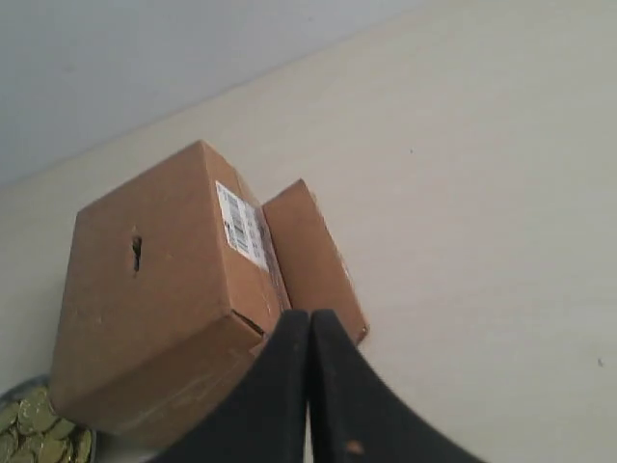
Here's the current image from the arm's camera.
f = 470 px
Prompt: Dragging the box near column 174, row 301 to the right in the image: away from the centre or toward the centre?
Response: Toward the centre

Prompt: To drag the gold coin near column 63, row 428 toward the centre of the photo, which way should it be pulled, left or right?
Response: Right

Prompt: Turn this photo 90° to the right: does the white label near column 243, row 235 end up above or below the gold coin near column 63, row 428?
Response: Below

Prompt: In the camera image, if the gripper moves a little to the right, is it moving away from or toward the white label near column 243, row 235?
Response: Away from

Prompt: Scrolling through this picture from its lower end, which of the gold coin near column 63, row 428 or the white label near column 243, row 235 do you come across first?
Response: The gold coin

